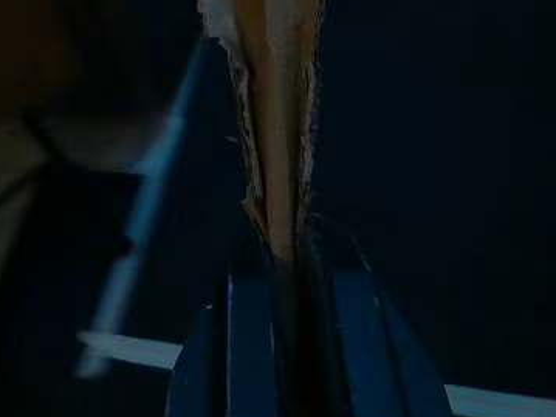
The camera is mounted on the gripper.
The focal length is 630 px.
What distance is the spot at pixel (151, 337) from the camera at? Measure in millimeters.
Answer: Depth: 847 mm.
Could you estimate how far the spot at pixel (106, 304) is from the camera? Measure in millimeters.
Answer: Roughly 879 mm from the viewpoint.
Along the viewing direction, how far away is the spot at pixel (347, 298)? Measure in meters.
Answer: About 0.082 m from the camera.
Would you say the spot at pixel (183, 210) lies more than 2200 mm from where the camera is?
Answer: No
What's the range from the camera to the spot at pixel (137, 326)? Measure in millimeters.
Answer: Approximately 857 mm.
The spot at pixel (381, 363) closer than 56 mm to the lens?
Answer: No
